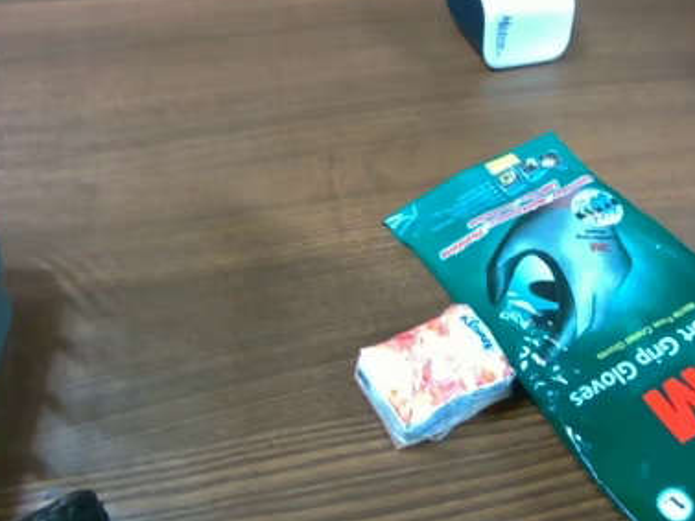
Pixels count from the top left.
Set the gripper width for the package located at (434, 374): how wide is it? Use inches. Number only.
2.9

